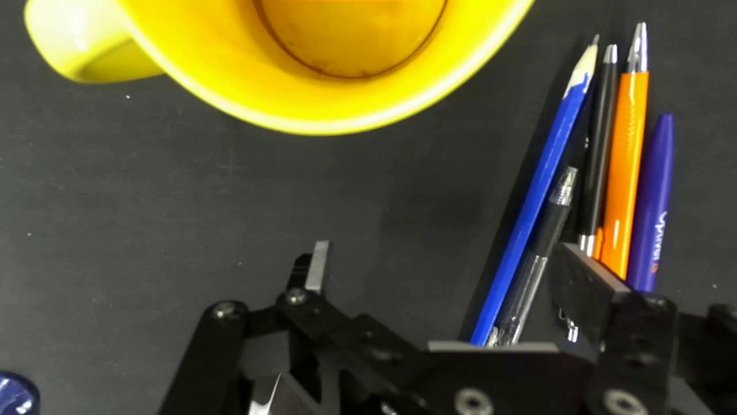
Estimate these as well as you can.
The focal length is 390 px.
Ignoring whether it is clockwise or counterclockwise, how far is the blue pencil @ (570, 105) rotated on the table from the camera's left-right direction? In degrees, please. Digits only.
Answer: 78
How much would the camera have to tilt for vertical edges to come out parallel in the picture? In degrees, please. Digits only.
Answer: 69
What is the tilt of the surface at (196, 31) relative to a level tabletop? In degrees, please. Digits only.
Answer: 88
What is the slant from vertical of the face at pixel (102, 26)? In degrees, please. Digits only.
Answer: 78
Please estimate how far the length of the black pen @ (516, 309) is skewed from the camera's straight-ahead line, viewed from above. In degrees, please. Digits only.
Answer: 8
